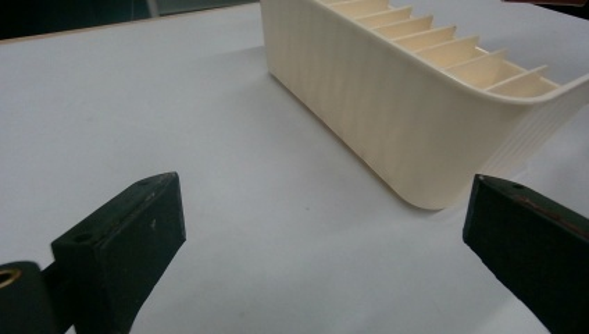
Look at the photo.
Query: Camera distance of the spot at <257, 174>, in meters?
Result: 0.250 meters.
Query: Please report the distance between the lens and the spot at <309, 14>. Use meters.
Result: 0.243 meters.
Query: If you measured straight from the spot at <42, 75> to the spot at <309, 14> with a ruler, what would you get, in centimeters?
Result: 28.1 centimeters.
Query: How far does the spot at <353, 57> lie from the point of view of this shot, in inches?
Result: 8.6 inches.
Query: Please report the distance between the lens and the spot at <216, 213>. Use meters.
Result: 0.219 meters.
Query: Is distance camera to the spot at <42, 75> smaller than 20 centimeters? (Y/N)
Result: N.
